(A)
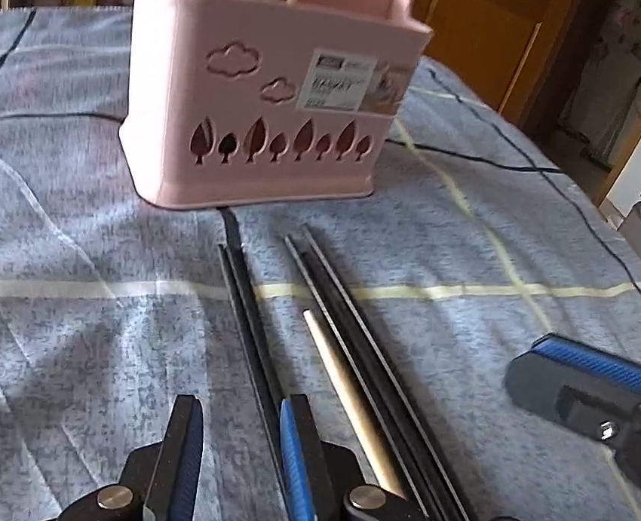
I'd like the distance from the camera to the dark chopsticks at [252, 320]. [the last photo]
18.6 cm.
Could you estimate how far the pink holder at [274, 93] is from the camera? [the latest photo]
21.1 cm.
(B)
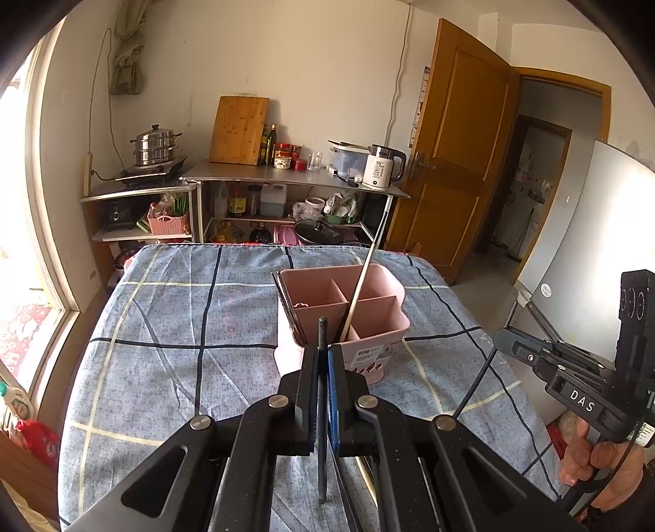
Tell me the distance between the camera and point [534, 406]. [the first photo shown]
12.9 cm.
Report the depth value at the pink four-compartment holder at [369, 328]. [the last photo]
32.6 cm.
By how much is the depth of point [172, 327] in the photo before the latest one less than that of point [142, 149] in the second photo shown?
73.7 cm.
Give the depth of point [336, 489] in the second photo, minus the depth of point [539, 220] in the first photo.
-13.2 cm.
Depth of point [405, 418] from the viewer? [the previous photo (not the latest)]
17.4 cm.
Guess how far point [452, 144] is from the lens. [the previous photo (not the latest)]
39.6 cm.
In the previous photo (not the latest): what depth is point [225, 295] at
19.1 cm.
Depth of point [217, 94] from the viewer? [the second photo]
109.0 cm.
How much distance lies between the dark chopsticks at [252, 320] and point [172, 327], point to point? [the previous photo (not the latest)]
3.3 cm.
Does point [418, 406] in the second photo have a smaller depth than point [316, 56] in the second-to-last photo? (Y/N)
N.
